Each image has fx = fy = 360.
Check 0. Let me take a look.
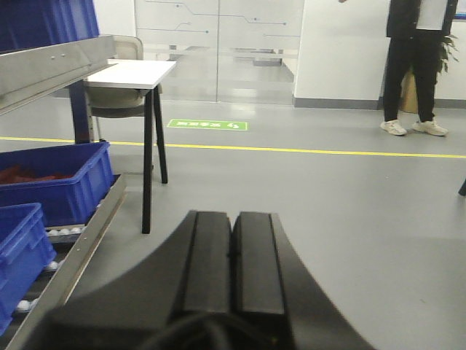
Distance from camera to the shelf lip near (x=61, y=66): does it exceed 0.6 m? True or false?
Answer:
true
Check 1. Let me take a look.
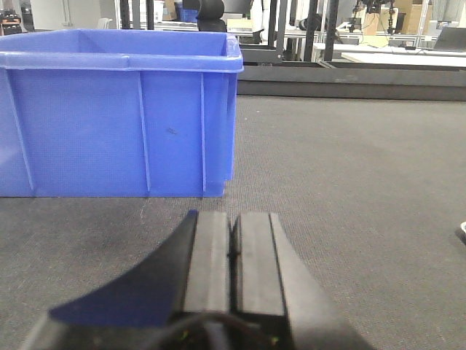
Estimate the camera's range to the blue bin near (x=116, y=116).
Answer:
0.39 m
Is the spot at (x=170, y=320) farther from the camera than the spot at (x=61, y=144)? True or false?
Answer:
false
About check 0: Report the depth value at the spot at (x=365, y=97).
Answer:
3.89 m
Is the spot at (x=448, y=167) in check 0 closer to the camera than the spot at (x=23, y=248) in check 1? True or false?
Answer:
false
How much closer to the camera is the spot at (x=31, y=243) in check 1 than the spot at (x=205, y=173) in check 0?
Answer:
2.01 m
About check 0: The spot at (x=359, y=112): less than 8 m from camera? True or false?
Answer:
true
